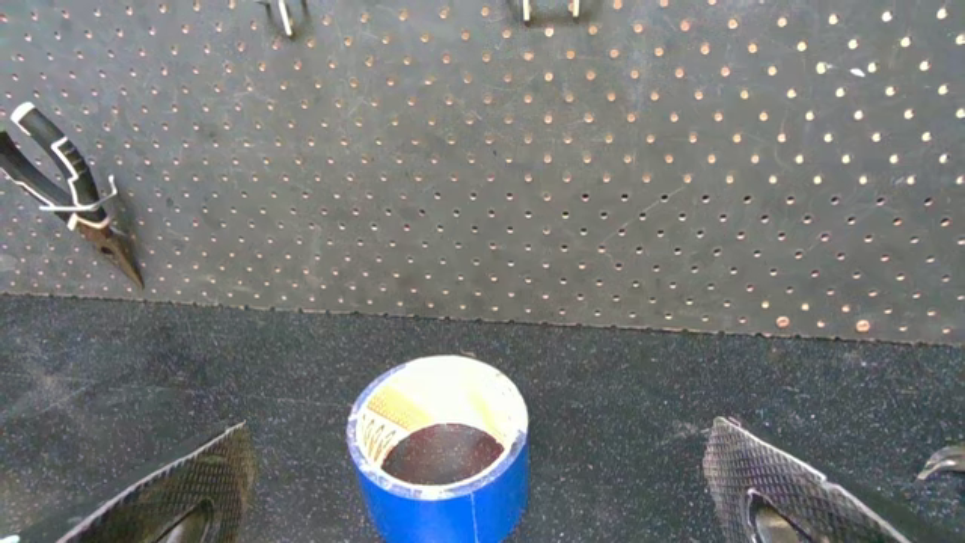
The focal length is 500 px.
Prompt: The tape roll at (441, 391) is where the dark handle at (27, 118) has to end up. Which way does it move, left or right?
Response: right

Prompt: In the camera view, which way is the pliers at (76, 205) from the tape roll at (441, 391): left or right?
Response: left

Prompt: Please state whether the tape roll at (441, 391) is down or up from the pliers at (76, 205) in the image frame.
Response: down

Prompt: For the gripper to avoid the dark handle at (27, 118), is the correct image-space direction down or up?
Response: down

